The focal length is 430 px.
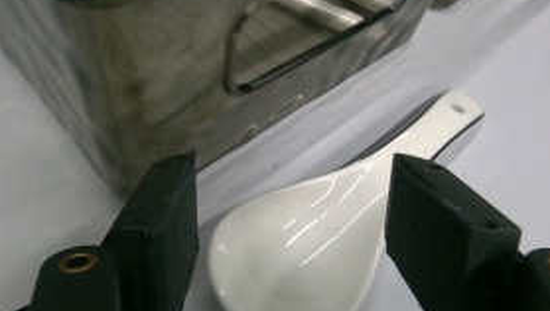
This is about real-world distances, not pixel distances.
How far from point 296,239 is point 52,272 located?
2.36 inches

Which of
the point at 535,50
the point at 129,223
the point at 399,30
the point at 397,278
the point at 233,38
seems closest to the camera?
the point at 129,223

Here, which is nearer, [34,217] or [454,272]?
[454,272]

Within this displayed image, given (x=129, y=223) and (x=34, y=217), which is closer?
(x=129, y=223)

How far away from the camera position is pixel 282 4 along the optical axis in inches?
7.63

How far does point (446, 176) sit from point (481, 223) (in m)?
0.018

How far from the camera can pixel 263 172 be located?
0.490ft

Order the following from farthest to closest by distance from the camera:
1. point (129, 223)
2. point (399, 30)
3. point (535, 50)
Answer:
point (535, 50)
point (399, 30)
point (129, 223)

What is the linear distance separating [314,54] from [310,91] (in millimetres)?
28

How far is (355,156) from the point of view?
0.159 m

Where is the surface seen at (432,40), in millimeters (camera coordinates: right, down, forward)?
(73, -54, 202)

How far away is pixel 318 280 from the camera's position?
0.102 m

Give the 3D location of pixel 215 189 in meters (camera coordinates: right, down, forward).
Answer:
(-0.020, 0.012, 0.143)

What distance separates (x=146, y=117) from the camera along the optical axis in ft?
0.338

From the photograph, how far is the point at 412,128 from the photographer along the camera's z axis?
0.166 m

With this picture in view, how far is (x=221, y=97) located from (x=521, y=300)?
8.5 centimetres

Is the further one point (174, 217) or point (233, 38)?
point (233, 38)

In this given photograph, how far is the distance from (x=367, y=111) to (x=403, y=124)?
15 millimetres

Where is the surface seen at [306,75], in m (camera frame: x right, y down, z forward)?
(0.011, -0.028, 0.148)

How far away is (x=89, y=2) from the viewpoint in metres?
0.071

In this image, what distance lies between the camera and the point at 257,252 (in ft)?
0.329

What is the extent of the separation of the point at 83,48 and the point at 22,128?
0.083 metres

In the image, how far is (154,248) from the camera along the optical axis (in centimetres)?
6.8
